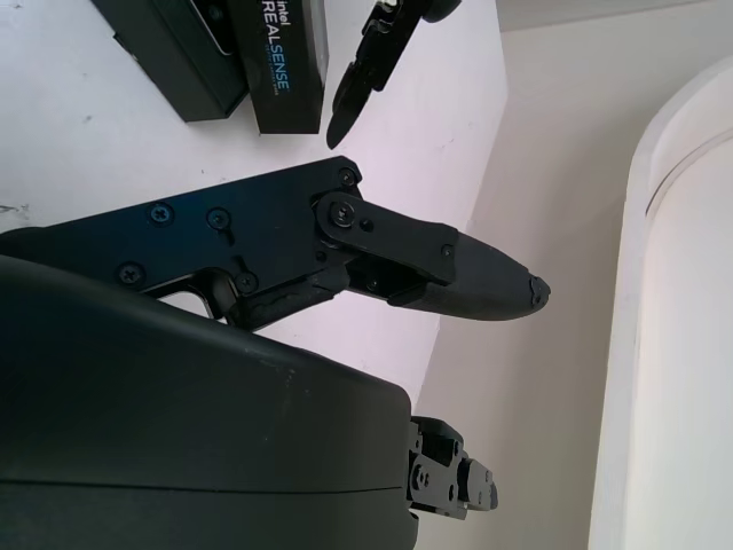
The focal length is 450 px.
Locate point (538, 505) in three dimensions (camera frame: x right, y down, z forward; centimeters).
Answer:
(20.9, 29.4, 57.2)

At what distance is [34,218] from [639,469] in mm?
648

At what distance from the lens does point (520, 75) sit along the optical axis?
0.974 meters

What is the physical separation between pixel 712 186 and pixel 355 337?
62.1 centimetres

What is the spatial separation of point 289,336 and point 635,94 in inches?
32.04

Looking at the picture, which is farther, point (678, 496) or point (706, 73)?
point (706, 73)

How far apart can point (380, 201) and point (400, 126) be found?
9.6 cm

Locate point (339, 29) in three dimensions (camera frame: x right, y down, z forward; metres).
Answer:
(-0.033, -0.224, 0.405)

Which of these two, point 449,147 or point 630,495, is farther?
point 449,147

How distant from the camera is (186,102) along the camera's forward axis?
10.35 inches

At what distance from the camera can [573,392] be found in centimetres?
62.2

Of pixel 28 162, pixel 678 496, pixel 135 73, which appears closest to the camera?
pixel 28 162

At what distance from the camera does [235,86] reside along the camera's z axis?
10.43 inches

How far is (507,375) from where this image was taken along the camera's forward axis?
2.186ft

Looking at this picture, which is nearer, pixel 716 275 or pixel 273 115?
pixel 273 115

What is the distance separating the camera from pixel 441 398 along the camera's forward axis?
685 millimetres

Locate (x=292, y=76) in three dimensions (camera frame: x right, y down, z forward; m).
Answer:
(-0.049, -0.118, 0.265)

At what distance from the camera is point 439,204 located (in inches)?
26.83

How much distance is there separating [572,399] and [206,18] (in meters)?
0.608

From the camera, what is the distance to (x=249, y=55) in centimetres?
25.4

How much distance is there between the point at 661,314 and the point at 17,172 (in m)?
0.716

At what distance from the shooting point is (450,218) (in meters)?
0.733

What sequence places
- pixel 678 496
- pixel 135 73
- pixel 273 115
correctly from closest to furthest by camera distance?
pixel 135 73 → pixel 273 115 → pixel 678 496
